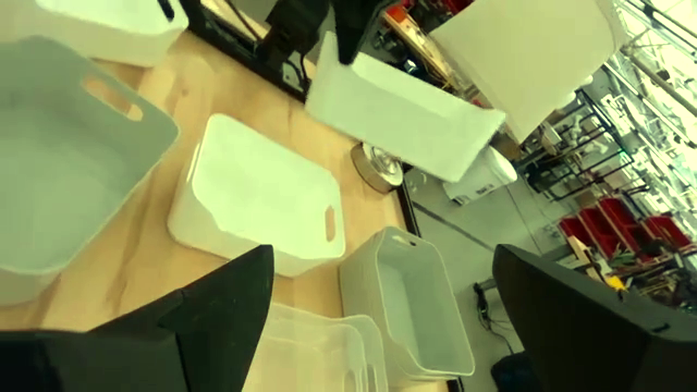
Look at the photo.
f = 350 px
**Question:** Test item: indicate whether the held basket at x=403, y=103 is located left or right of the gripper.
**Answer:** Right

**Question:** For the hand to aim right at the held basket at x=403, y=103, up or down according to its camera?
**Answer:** Up

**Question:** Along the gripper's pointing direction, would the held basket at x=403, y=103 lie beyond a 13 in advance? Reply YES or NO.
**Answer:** NO

